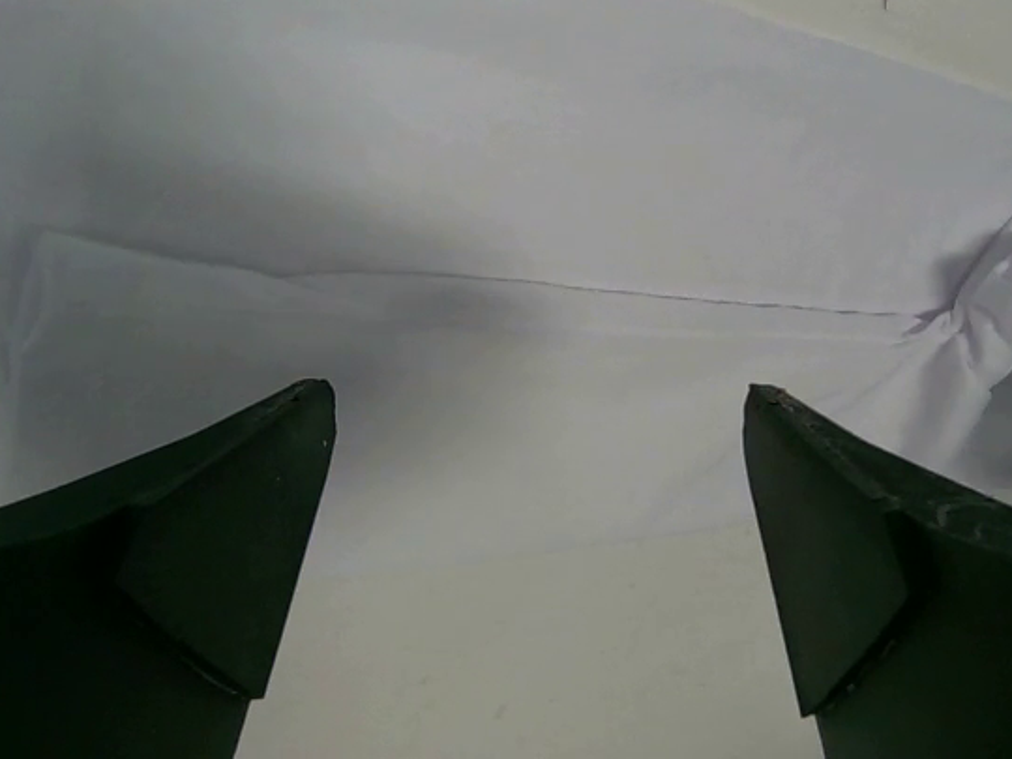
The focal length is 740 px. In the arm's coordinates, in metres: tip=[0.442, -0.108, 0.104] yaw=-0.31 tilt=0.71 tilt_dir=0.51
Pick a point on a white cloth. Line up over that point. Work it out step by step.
White cloth: at (302, 130)
Going straight down, the gripper lands at: (396, 276)
Error right in the picture ~ -0.022 m
Error up in the picture ~ 0.045 m
Picture right, in the arm's axes = (cos(yaw), sin(yaw)) = (cos(-0.31), sin(-0.31)) = (0.952, -0.305)
Picture up, in the arm's axes = (-sin(yaw), cos(yaw)) = (0.305, 0.952)
Move = error right * picture right + error up * picture up = -0.022 * (0.952, -0.305) + 0.045 * (0.305, 0.952) = (-0.007, 0.050) m
New position = tip + move = (0.442, -0.108) + (-0.007, 0.050) = (0.435, -0.058) m
Length of the move = sqrt((-0.007)**2 + 0.050**2) = 0.050 m
Lined up before the move (within 0.02 m)? 0.050 >= 0.02, so no
